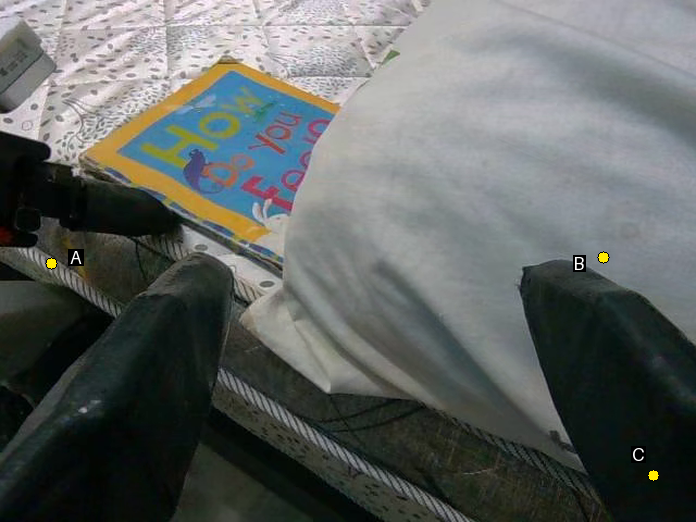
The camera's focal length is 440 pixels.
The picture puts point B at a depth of 13.9 cm.
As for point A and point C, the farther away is point A.
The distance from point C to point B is 9.1 cm.
